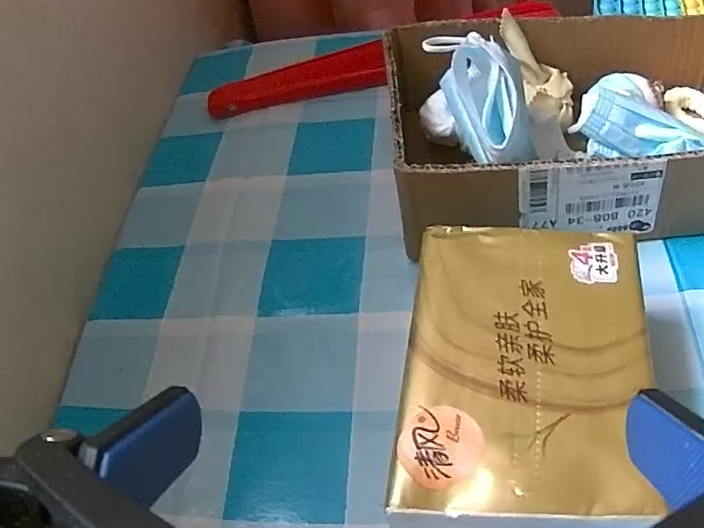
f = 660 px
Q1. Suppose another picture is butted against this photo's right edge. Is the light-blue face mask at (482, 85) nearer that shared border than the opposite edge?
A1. Yes

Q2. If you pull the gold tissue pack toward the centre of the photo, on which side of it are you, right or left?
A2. Left

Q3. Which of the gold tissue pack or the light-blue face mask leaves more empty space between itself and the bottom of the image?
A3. The light-blue face mask

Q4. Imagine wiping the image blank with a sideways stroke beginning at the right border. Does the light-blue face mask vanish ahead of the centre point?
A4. Yes

